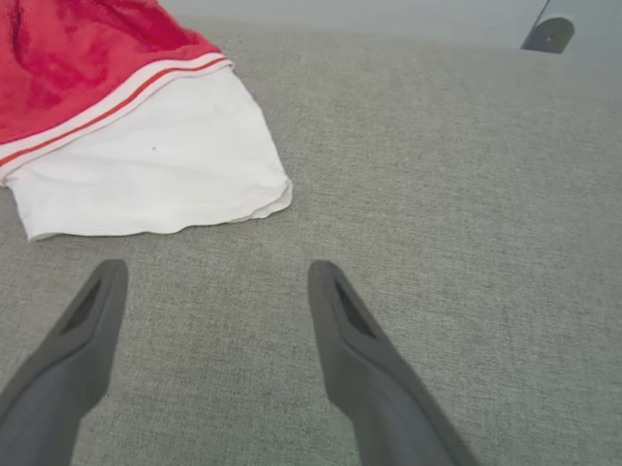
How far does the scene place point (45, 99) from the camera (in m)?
0.231

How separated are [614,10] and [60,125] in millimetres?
578

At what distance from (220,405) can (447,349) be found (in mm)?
95

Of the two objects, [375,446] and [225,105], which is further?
[225,105]

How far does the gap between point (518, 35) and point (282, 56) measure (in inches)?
13.50

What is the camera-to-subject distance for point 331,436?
7.31 inches

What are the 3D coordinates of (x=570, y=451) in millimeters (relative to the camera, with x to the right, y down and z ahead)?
(95, 81, 201)

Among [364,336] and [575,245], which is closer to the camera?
[364,336]

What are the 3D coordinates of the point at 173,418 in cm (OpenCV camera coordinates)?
(-5.2, 7.1, 17.7)

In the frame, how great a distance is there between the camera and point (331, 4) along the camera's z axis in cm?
49.6

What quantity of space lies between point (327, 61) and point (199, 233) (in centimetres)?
16.0

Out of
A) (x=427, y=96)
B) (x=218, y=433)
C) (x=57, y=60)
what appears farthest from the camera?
(x=427, y=96)

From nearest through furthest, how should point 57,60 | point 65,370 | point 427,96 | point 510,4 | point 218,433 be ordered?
point 65,370, point 218,433, point 57,60, point 427,96, point 510,4

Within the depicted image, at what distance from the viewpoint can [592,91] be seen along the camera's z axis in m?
0.333

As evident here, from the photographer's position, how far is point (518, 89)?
0.322 meters

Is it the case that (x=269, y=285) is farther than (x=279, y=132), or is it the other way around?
(x=279, y=132)

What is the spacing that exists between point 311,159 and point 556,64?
20.6cm

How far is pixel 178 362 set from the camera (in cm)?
18.7

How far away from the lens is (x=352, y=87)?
0.297 meters

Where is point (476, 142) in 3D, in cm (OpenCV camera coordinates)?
(9.1, -5.2, 28.3)

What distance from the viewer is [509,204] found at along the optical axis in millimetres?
259

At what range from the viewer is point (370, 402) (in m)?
0.081
